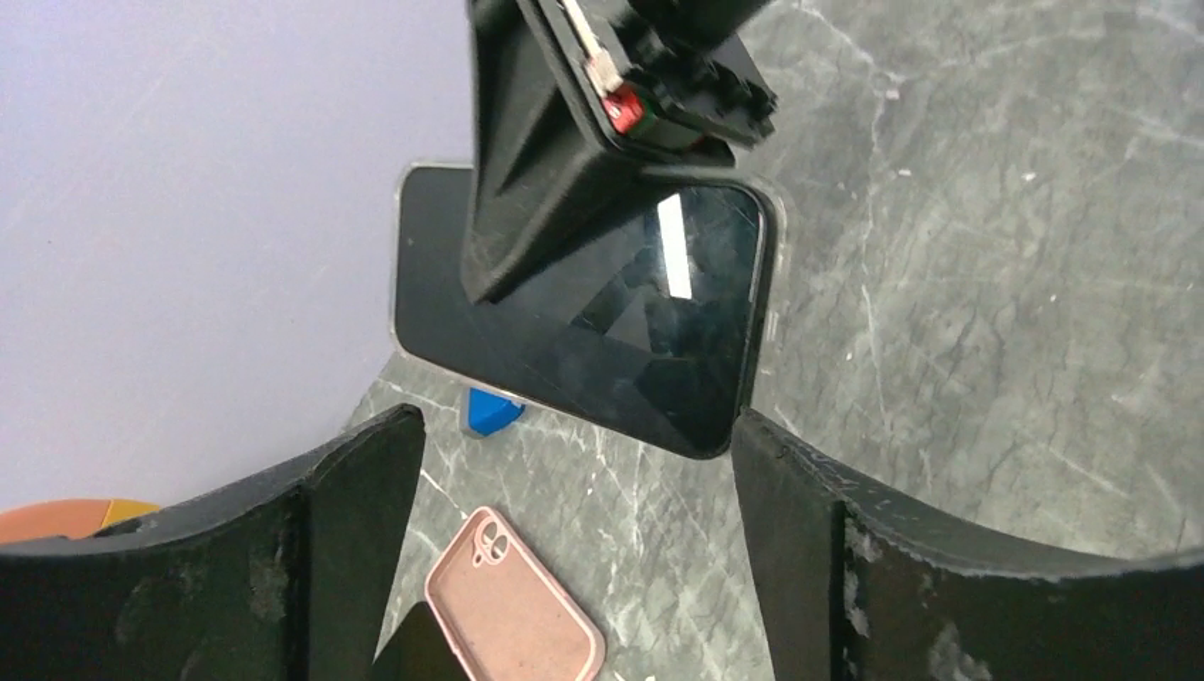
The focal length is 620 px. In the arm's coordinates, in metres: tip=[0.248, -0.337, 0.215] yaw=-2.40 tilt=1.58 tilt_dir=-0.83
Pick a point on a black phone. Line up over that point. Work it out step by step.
Black phone: at (621, 339)
Going straight down, the gripper lands at: (839, 615)
Offset right in the picture ≈ 0.005 m (measured in the arm's xy plane; from this camera angle, the point appears left of the landing spot)
Offset up in the picture ≈ 0.029 m
Picture right, in the arm's axes = (cos(yaw), sin(yaw)) = (cos(-2.40), sin(-2.40)) = (-0.737, -0.675)
Picture up, in the arm's axes = (-sin(yaw), cos(yaw)) = (0.675, -0.737)
Move = offset right × picture right + offset up × picture up = 0.005 × (-0.737, -0.675) + 0.029 × (0.675, -0.737) = (0.016, -0.025) m
Goal = tip + move = (0.248, -0.337) + (0.016, -0.025) = (0.264, -0.362) m
Length of the move = √(0.016² + (-0.025)²) = 0.030 m
Already lined up (within 0.02 m)? 0.030 ≥ 0.02, so no
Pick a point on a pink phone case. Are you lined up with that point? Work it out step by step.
Pink phone case: at (520, 632)
Going straight down, the gripper lands at: (839, 615)
Offset right in the picture ≈ -0.189 m
Offset up in the picture ≈ 0.019 m (measured in the arm's xy plane; from this camera angle, the point appears below the landing spot)
Picture right, in the arm's axes = (cos(yaw), sin(yaw)) = (cos(-2.40), sin(-2.40)) = (-0.737, -0.675)
Picture up, in the arm's axes = (-sin(yaw), cos(yaw)) = (0.675, -0.737)
Move = offset right × picture right + offset up × picture up = -0.189 × (-0.737, -0.675) + 0.019 × (0.675, -0.737) = (0.152, 0.114) m
Goal = tip + move = (0.248, -0.337) + (0.152, 0.114) = (0.400, -0.223) m
Length of the move = √(0.152² + 0.114²) = 0.190 m
Lined up (within 0.02 m)? 0.190 ≥ 0.02, so no
